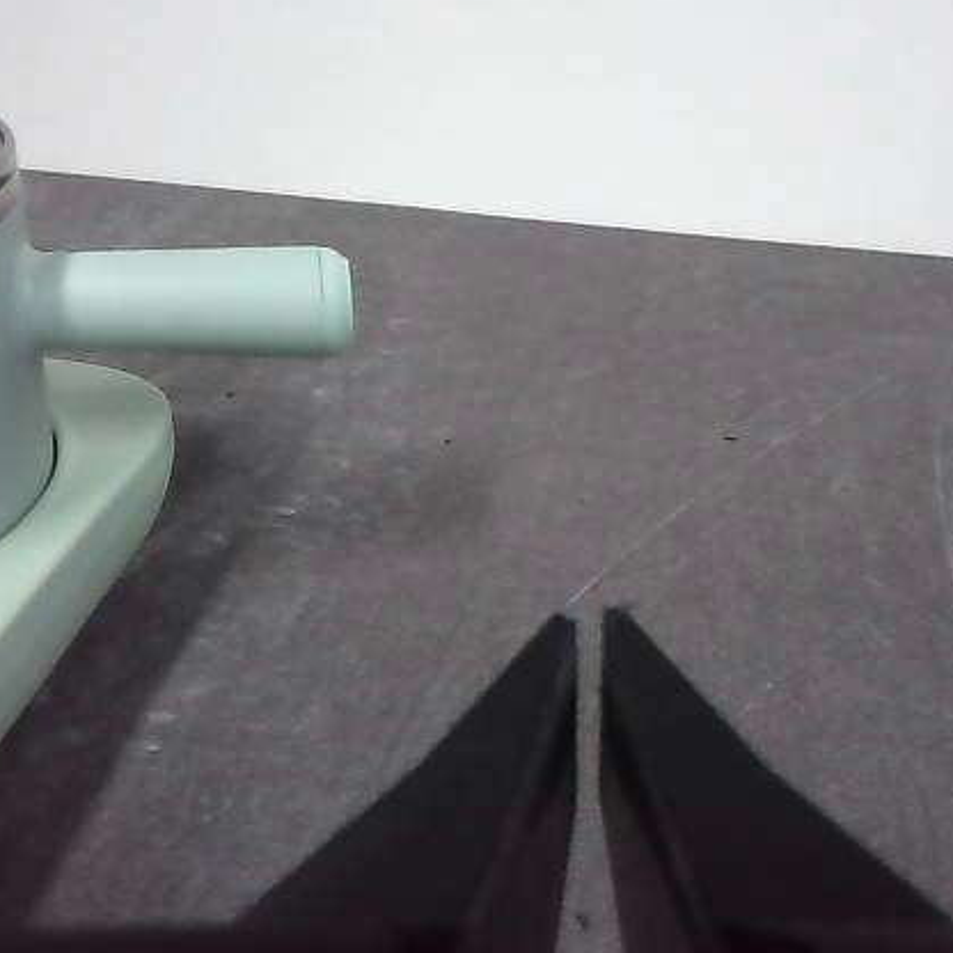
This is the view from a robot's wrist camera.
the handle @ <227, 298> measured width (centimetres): 2.8
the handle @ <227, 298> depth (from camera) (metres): 0.282
